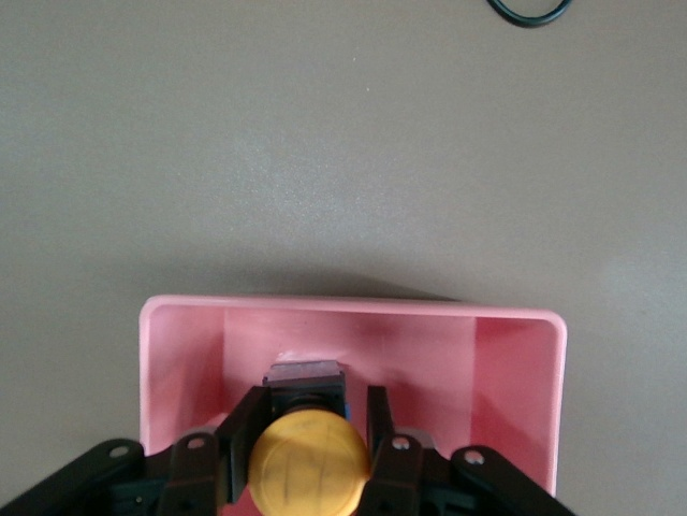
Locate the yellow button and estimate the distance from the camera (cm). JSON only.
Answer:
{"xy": [309, 463], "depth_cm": 12.9}

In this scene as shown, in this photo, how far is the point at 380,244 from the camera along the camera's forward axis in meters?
0.211

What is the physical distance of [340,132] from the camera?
0.684 feet

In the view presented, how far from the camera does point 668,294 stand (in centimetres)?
21.4

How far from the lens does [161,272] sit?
210 mm

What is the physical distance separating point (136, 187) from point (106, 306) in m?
0.063

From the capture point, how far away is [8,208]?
208 millimetres

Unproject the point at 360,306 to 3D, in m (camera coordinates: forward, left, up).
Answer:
(0.161, -0.005, -0.018)

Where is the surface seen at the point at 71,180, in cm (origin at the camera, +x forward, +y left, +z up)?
(20.8, 13.9, 4.0)

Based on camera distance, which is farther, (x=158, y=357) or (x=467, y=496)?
(x=158, y=357)

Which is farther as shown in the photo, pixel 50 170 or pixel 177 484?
pixel 50 170

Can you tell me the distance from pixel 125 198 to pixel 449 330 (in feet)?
0.581

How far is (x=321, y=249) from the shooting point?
0.211 metres

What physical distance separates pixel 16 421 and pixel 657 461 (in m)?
0.335

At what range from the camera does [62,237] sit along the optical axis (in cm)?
20.9

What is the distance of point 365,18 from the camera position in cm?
20.6

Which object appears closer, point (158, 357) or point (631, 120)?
point (158, 357)

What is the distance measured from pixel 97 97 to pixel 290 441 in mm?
191
